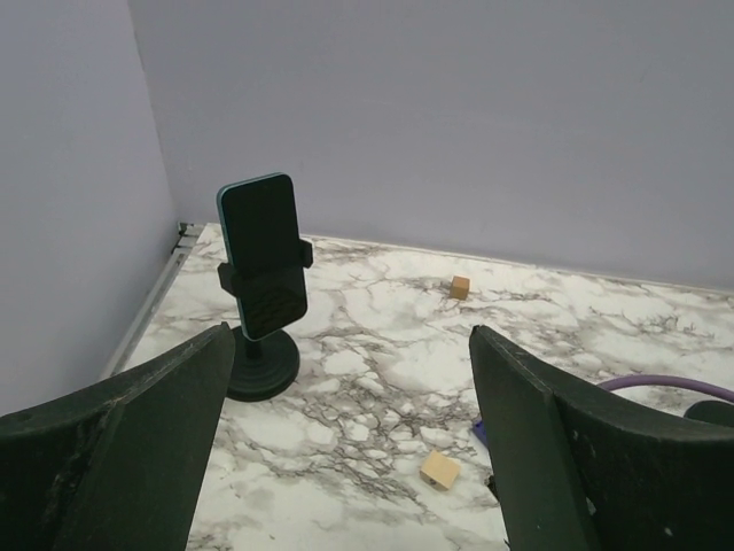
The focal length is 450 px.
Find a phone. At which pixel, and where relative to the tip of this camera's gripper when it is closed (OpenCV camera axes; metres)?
(260, 247), offset (-0.089, -0.048, 0.244)

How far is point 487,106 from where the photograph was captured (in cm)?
61.4

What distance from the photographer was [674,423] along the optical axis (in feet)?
0.232

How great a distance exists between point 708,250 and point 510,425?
840 millimetres

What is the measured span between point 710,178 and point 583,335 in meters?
0.301

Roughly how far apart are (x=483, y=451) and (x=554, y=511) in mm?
469

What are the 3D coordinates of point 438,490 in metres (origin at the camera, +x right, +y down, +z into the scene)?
(0.074, 0.224, 0.479)

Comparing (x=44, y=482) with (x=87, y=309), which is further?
(x=87, y=309)

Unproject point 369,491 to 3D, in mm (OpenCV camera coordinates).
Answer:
(0, 221, 469)

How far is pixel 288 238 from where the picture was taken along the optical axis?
410 mm

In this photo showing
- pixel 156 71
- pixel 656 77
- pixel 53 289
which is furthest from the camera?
pixel 156 71

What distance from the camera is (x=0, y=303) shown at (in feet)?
1.316

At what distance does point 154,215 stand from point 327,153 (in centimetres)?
28.0

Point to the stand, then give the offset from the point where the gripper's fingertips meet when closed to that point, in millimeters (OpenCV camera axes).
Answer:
(263, 370), offset (-123, 89, 393)

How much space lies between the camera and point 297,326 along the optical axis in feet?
2.032

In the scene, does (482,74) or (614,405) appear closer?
(614,405)

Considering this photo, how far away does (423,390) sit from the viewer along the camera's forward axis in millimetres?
568

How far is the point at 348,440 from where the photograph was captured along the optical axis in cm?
50.8

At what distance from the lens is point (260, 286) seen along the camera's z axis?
40.5cm
